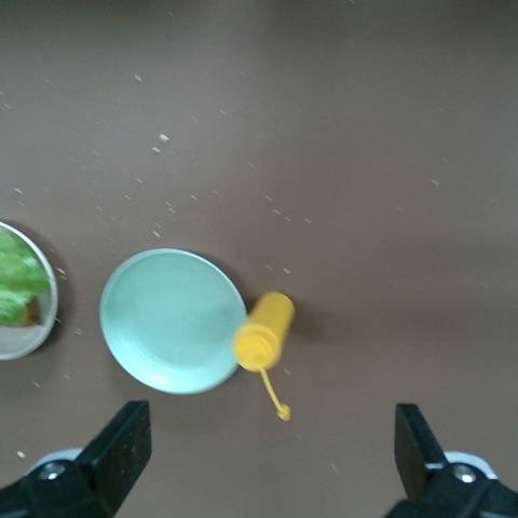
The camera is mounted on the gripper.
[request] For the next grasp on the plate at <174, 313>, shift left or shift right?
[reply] left
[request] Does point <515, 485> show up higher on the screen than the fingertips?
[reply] no
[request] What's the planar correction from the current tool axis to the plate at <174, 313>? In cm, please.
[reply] 16.3cm left / 5.8cm down
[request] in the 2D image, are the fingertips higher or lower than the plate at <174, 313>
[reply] lower
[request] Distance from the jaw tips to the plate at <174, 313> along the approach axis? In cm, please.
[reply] 40.1cm
